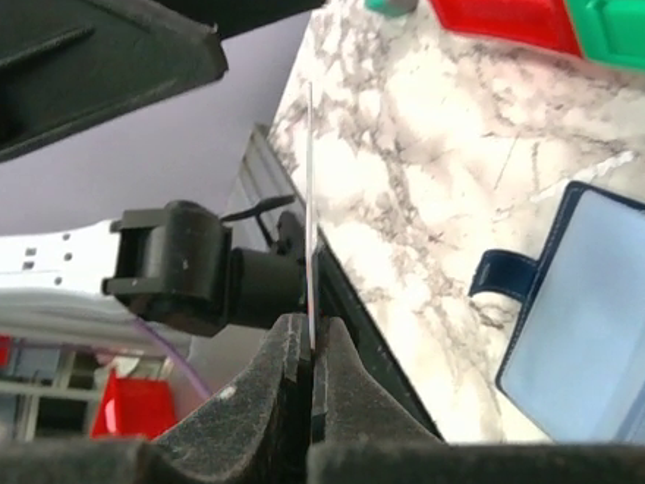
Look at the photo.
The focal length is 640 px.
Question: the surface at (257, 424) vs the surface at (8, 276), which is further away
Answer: the surface at (8, 276)

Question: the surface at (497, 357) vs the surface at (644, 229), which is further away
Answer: the surface at (497, 357)

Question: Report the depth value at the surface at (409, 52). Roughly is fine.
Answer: about 45 centimetres

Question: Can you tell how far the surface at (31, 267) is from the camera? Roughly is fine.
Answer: about 45 centimetres

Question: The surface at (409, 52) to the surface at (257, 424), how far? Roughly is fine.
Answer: about 41 centimetres

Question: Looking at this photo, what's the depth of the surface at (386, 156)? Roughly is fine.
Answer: about 45 centimetres

